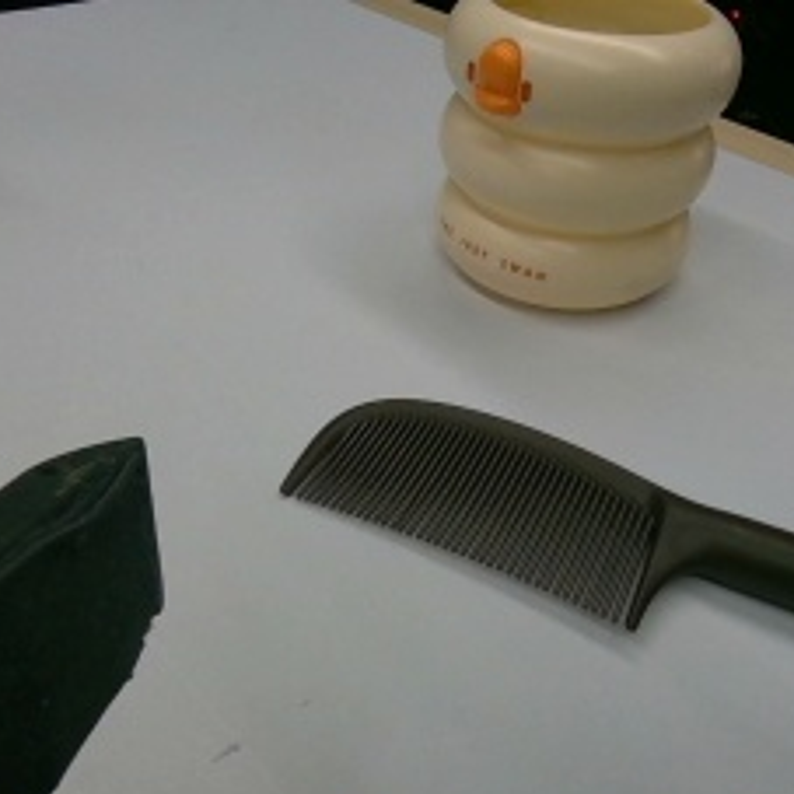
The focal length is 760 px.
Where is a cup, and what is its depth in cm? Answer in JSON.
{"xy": [592, 148], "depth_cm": 24.5}
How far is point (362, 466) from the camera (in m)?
0.220
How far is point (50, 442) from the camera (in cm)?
22.6
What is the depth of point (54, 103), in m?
0.410
